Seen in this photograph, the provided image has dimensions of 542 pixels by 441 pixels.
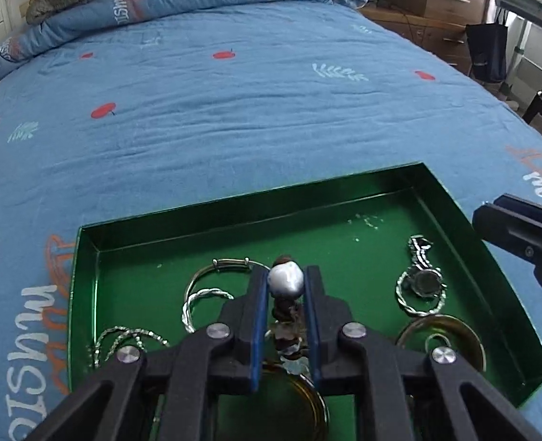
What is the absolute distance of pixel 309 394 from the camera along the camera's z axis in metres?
0.15

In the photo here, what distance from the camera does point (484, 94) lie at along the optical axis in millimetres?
438

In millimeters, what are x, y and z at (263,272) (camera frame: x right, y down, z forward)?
(-3, 21, 116)

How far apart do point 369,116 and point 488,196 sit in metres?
0.19

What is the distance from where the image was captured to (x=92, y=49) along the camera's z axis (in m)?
0.63

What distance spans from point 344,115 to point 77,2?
1060mm

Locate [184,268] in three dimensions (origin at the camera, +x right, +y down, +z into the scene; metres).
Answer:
(-0.065, 0.036, 0.215)

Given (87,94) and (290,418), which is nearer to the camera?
(290,418)

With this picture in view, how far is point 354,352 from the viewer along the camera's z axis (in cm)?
7.2

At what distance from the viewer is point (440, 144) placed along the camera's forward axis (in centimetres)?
31.5

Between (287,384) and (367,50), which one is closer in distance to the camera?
(287,384)

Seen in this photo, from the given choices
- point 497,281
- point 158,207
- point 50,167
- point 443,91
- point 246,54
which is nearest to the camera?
point 497,281

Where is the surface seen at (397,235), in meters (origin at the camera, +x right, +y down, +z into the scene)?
(0.106, 0.014, 0.232)

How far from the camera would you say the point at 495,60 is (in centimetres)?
104.0

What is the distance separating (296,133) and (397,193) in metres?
0.14

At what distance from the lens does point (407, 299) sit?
0.634 ft

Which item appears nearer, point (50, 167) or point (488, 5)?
point (50, 167)

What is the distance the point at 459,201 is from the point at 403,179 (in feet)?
0.24

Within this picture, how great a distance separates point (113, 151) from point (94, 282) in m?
0.18

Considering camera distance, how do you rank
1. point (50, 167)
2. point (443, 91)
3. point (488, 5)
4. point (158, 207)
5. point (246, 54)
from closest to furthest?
point (158, 207) → point (50, 167) → point (443, 91) → point (246, 54) → point (488, 5)

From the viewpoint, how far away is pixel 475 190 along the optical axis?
0.865 feet

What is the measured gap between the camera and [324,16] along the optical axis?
2.434 ft

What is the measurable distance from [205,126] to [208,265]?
19.5 centimetres
